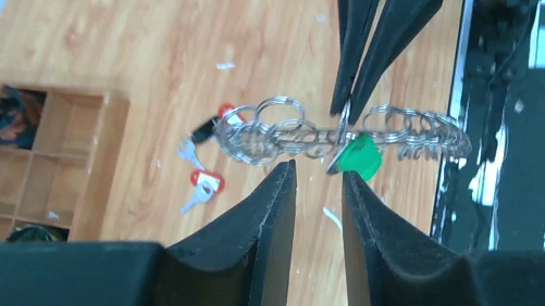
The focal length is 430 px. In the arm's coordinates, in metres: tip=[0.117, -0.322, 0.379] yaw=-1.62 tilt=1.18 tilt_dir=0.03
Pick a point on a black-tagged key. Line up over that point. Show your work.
Black-tagged key: at (203, 134)
Going straight down, the gripper lands at: (379, 231)
Error right in the picture ≈ -0.222 m
Error up in the picture ≈ 0.120 m
Picture right, in the arm's axes = (cos(yaw), sin(yaw)) = (cos(-1.62), sin(-1.62)) = (-0.049, -0.999)
Picture up, in the arm's axes = (-sin(yaw), cos(yaw)) = (0.999, -0.049)
Move = error right × picture right + error up × picture up = -0.222 × (-0.049, -0.999) + 0.120 × (0.999, -0.049) = (0.131, 0.216) m
Target = tip + move = (0.117, -0.322) + (0.131, 0.216) = (0.248, -0.106) m
Distance to move = √(0.131² + 0.216²) = 0.253 m
Lined up before moving (within 0.02 m)? 0.253 ≥ 0.02, so no
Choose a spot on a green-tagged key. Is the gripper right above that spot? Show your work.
Green-tagged key: at (360, 156)
Going straight down, the gripper lands at: (379, 231)
Error right in the picture ≈ 0.011 m (as if seen from straight overhead; perspective puts the point's pixel left of the landing spot)
Error up in the picture ≈ 0.018 m
Picture right, in the arm's axes = (cos(yaw), sin(yaw)) = (cos(-1.62), sin(-1.62)) = (-0.049, -0.999)
Picture up, in the arm's axes = (-sin(yaw), cos(yaw)) = (0.999, -0.049)
Move = error right × picture right + error up × picture up = 0.011 × (-0.049, -0.999) + 0.018 × (0.999, -0.049) = (0.017, -0.012) m
Target = tip + move = (0.117, -0.322) + (0.017, -0.012) = (0.134, -0.334) m
Distance to move = √(0.017² + (-0.012)²) = 0.021 m
Lined up (within 0.02 m)? 0.021 ≥ 0.02, so no
